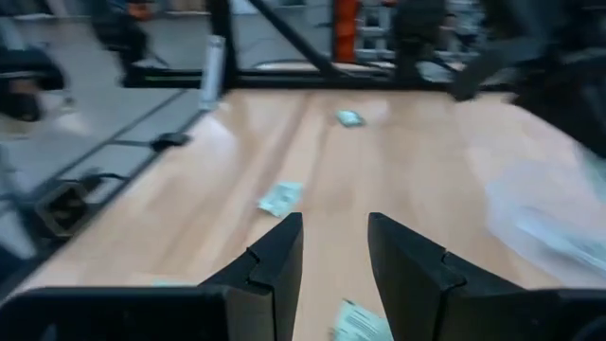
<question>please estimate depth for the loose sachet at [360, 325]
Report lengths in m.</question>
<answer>About 0.221 metres.</answer>
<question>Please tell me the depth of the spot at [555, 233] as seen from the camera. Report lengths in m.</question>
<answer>About 0.282 metres.</answer>
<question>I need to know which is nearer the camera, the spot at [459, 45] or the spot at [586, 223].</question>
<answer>The spot at [586, 223].</answer>
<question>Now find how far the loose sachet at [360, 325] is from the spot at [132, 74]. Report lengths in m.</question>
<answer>About 0.705 metres.</answer>
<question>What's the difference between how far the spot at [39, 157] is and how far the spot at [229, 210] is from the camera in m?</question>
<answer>About 1.681 metres.</answer>
